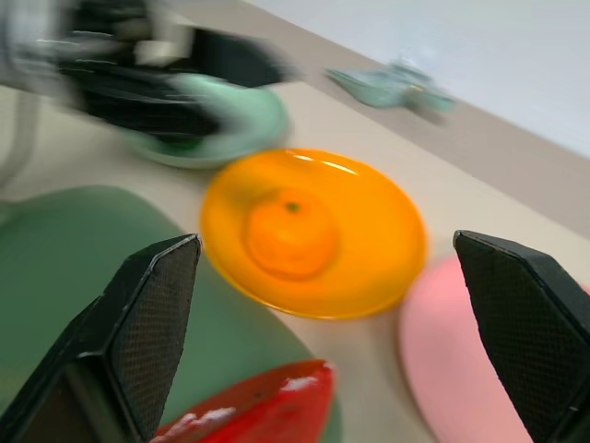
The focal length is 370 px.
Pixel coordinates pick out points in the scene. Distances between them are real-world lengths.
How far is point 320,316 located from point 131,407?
201 millimetres

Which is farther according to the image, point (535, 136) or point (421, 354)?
point (535, 136)

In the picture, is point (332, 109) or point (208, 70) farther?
point (332, 109)

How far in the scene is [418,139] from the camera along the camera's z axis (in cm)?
47.4

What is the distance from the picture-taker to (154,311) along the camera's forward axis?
7.0 centimetres

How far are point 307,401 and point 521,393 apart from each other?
0.115m

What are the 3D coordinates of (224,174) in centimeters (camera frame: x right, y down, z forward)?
(-6.2, -4.3, 34.2)

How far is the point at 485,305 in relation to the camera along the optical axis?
0.279 ft

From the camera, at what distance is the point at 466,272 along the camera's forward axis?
9.5 centimetres

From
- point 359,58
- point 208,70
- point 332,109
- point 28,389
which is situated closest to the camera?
point 28,389

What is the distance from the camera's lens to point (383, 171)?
41.1cm

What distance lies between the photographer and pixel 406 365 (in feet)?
0.778

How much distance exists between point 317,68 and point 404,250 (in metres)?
0.393

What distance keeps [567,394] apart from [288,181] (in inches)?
12.43

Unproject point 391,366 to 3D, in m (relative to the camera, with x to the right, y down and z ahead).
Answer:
(0.069, 0.100, 0.247)

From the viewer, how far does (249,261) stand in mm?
288

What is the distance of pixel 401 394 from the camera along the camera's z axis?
236 millimetres

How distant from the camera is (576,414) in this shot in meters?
0.060

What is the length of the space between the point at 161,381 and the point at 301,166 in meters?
0.321

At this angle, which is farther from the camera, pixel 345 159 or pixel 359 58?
pixel 359 58

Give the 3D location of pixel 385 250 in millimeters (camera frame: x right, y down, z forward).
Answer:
(82, 26, 314)

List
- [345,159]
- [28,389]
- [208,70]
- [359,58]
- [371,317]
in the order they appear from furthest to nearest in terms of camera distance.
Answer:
1. [359,58]
2. [345,159]
3. [371,317]
4. [208,70]
5. [28,389]

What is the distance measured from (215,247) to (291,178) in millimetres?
119
